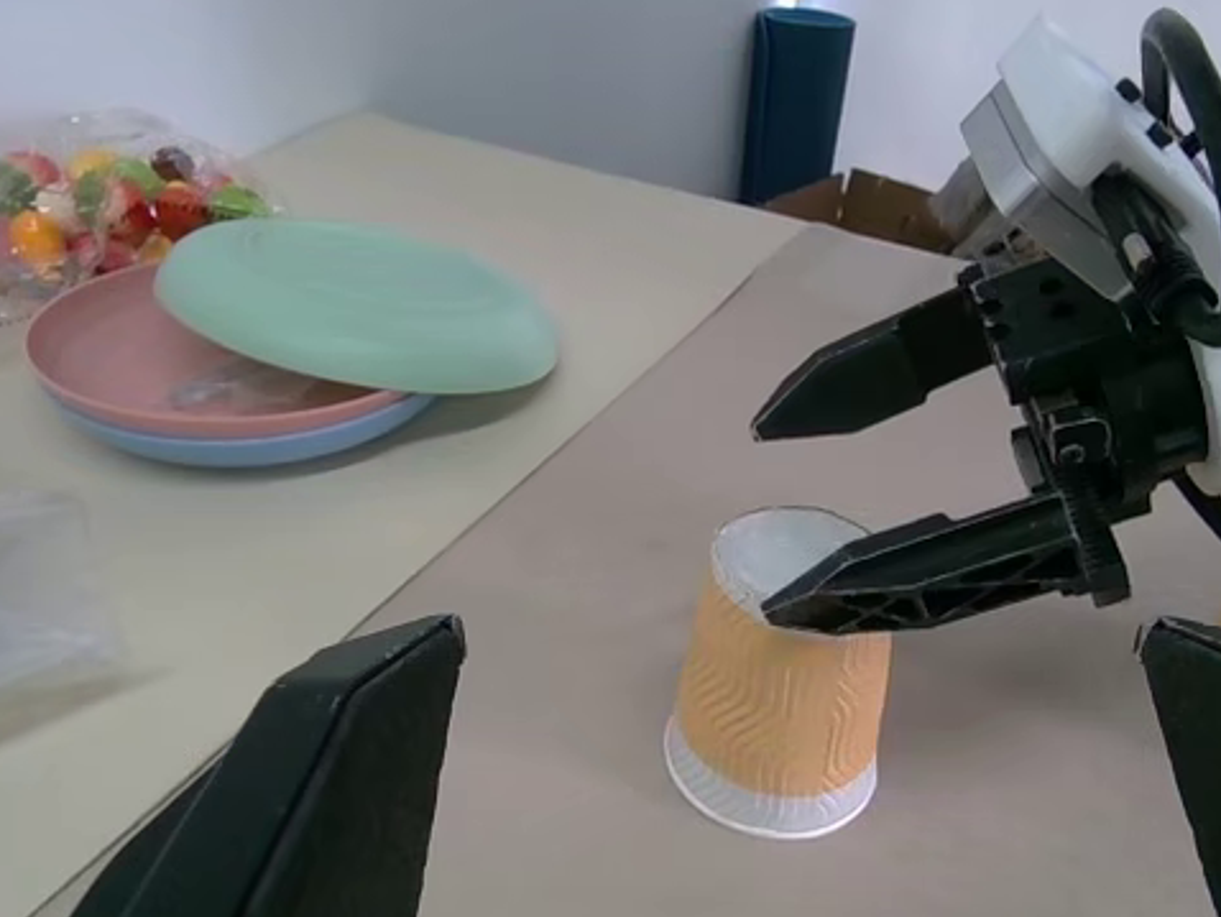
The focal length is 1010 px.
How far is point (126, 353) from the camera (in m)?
0.48
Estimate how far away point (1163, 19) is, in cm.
17.6
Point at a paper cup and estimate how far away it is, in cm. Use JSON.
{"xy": [777, 713], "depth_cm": 29.1}
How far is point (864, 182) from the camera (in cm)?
143.8
